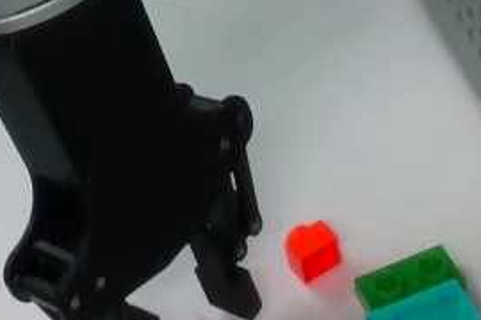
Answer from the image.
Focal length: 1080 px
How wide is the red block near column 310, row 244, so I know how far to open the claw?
1.9 centimeters
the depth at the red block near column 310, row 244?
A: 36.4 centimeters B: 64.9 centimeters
A
